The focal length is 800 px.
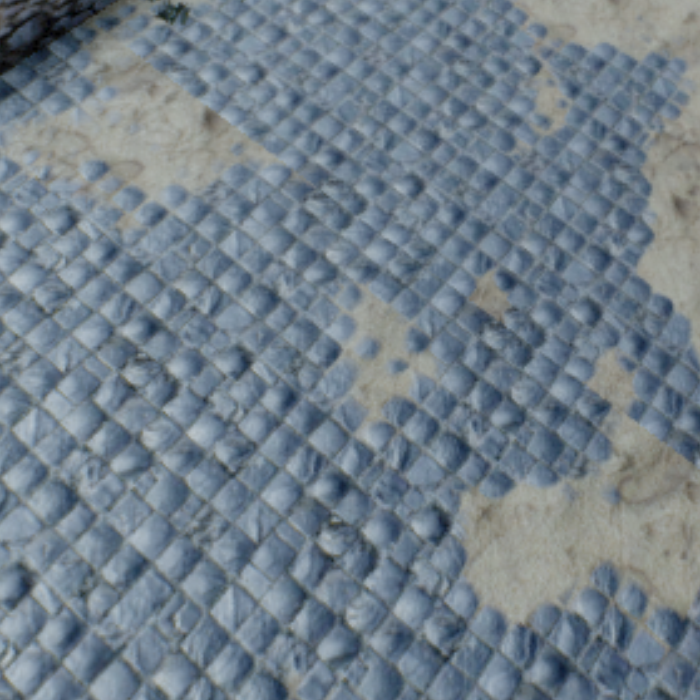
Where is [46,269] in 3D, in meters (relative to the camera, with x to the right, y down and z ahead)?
(-2.42, -0.73, 7.14)

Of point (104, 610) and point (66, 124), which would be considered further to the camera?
point (66, 124)

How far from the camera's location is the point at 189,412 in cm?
668

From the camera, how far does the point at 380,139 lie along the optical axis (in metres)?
7.57

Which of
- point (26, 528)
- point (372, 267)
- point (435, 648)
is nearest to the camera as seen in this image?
point (435, 648)

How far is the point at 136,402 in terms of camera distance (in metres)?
6.72

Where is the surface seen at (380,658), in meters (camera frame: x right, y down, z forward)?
(0.27, 2.03, 6.03)

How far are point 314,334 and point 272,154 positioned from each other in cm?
185

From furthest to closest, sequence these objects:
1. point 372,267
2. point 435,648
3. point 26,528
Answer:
1. point 372,267
2. point 26,528
3. point 435,648

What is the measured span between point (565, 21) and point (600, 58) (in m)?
0.63

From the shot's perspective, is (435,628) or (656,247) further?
(656,247)

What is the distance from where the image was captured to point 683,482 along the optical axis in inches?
250

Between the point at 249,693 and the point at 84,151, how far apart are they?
4632 millimetres

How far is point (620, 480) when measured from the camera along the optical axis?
6.38 metres

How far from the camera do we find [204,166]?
748 centimetres

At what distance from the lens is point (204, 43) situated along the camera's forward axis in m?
8.01

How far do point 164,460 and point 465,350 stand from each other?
2422mm

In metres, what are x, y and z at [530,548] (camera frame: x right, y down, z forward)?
(1.38, 1.44, 6.23)

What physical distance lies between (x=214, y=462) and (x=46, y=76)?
13.5 ft

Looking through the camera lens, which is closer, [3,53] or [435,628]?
[435,628]

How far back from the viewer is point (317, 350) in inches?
269

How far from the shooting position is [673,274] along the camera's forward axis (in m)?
6.99

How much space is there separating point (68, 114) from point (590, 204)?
4919 millimetres
